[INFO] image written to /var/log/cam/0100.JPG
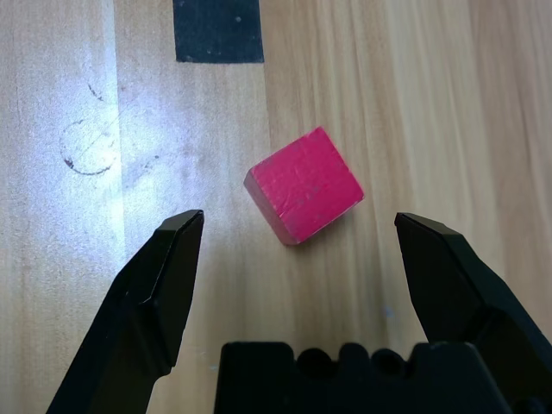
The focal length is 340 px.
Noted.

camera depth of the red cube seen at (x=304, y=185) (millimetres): 151
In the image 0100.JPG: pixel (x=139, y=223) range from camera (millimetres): 172
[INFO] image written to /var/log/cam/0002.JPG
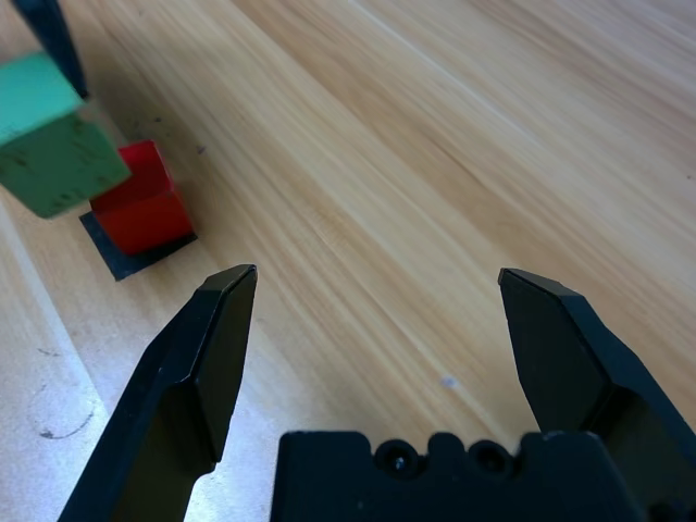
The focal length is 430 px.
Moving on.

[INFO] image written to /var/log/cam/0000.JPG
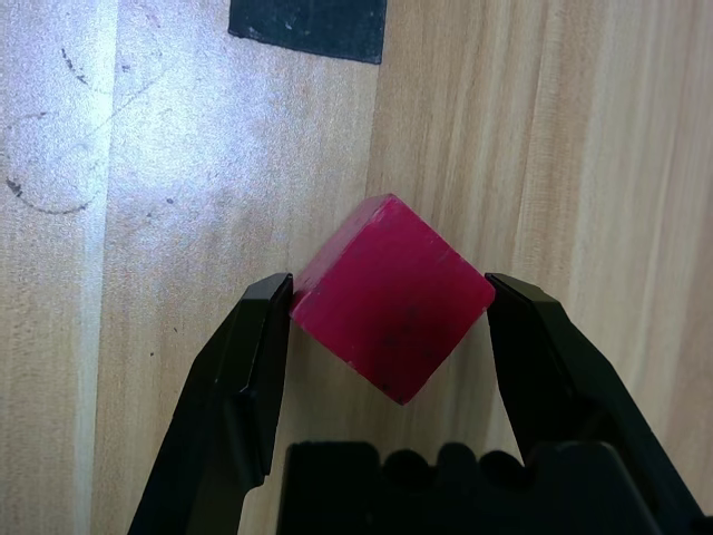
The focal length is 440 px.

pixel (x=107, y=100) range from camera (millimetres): 129
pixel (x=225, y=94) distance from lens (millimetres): 136
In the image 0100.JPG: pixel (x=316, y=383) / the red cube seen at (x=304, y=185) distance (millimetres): 103
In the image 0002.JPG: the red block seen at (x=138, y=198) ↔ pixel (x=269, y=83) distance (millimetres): 151
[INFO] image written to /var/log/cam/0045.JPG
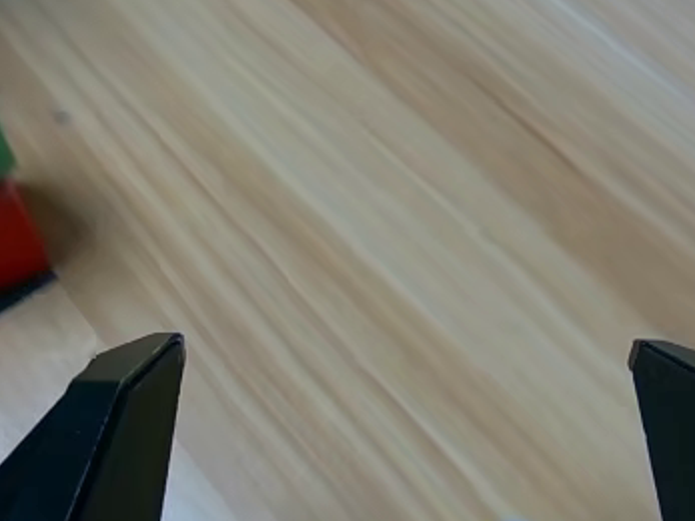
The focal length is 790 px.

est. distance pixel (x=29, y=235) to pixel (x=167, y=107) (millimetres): 78
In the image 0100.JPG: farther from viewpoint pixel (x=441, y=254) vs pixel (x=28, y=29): pixel (x=28, y=29)
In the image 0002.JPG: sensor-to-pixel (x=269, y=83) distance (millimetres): 313
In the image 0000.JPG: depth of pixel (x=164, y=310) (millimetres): 136
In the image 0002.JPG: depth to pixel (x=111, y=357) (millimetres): 208
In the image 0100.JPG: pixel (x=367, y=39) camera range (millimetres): 203
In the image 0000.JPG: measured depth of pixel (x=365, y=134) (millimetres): 144
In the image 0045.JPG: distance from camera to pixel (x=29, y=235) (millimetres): 233
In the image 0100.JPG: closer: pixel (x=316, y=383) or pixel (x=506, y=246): pixel (x=316, y=383)
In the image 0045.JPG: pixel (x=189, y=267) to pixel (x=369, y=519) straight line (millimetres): 98
